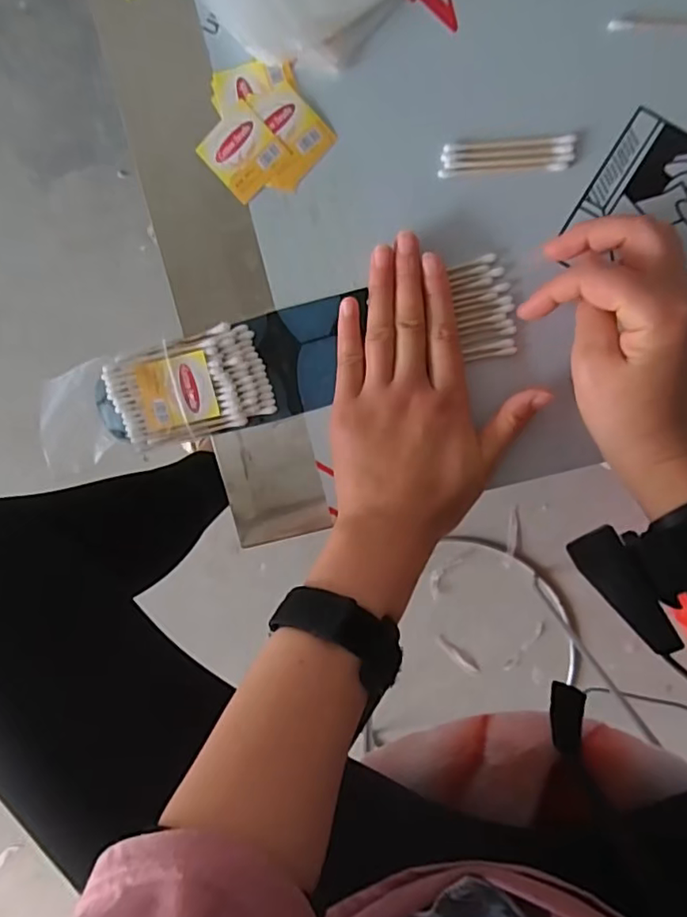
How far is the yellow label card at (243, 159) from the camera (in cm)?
32.5
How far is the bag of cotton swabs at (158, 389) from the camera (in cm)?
33.8
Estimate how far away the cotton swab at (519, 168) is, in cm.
31.5
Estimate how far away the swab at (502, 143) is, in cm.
31.5
